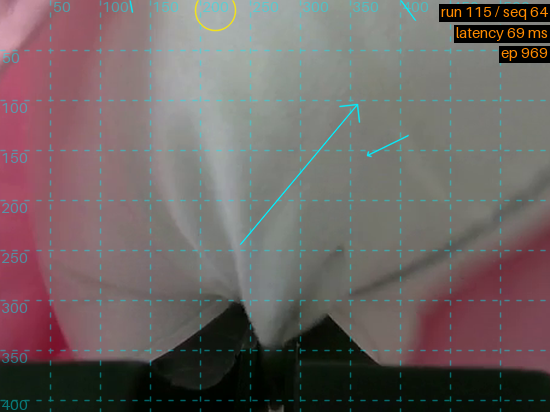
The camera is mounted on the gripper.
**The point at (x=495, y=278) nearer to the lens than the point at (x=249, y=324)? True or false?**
False.

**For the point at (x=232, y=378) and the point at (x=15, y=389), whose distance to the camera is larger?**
The point at (x=232, y=378) lies farther out.

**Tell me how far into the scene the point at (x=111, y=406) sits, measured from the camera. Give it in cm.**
It's about 3.2 cm away.

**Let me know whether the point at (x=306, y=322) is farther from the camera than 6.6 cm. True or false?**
True.

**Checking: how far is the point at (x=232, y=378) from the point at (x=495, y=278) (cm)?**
Somewhere around 20.5 cm.

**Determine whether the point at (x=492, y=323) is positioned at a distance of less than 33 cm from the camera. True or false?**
True.

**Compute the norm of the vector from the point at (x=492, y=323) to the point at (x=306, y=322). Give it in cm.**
Approximately 17.1 cm.

